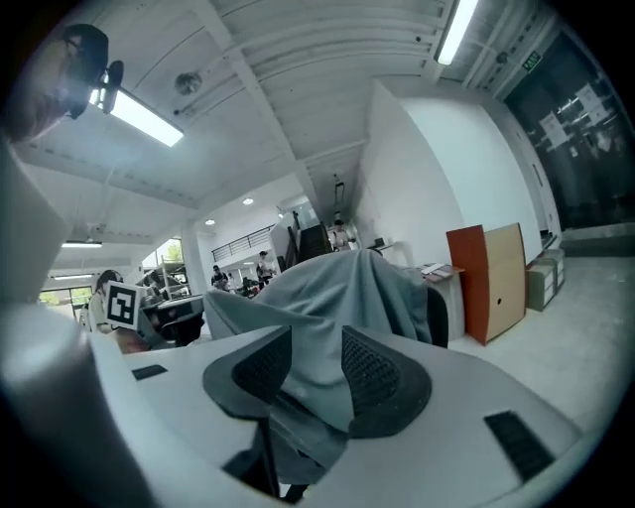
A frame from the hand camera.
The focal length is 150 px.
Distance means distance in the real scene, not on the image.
Between the point at (190, 198) and the point at (386, 229), the distance is 12.5 feet.
The camera sees the point at (429, 144) at a depth of 3.1 feet.
Of the two, the point at (288, 247) and the point at (190, 198), the one nearest the camera is the point at (190, 198).
From the camera's viewpoint, the closer of the point at (386, 229) and the point at (195, 186) is the point at (195, 186).
The distance of the point at (429, 144) from the point at (329, 155) is about 6.2 feet.
The point at (449, 266) appears at a camera distance of 3.7 feet.
Along the camera's viewing axis, the point at (329, 155) is 8.1 feet out.
Straight-line distance, the point at (195, 186) to the point at (288, 247): 12.2 feet.
